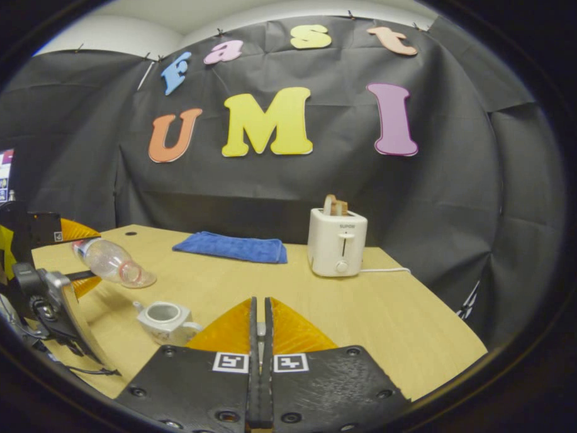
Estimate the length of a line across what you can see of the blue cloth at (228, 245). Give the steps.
True size: about 35.3 cm
Edges: (182, 241), (286, 252)
Apparent size = sqrt((286 - 182)^2 + (252 - 241)^2) = 105 px
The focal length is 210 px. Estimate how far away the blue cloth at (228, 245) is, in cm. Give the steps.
Distance from the camera = focal length * true size / apparent size = 210 * 35.3 / 105 = 70.6 cm
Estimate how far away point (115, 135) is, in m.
0.997
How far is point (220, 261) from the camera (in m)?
0.583
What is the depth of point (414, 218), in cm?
56.8
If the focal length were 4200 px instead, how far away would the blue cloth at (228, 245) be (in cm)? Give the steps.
Distance from the camera = focal length * true size / apparent size = 4200 * 35.3 / 105 = 1412.0 cm
